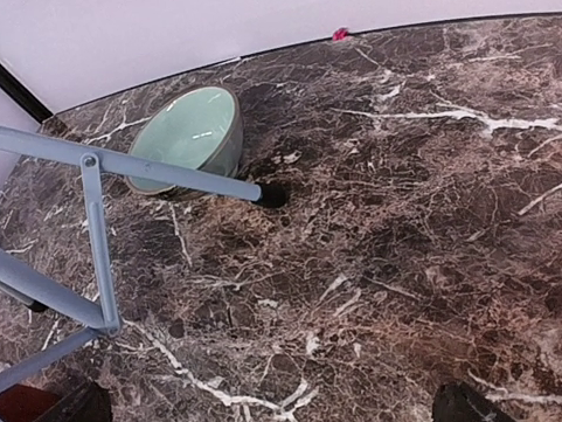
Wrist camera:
| the surface at (119, 165) vs the surface at (441, 84) farther | surface at (441, 84) |
| the surface at (439, 40)–the surface at (452, 298) distance (cm) | 26 |
| the surface at (400, 74) distance to camera (cm) | 34 |
| the surface at (231, 25)–the surface at (441, 84) distance (cm) | 28 |
| estimated depth of the surface at (439, 40) (cm) | 35 |
| the surface at (231, 25) vs the surface at (452, 298) nearer | surface at (452, 298) |
| the surface at (132, 257) camera range (cm) | 37 |
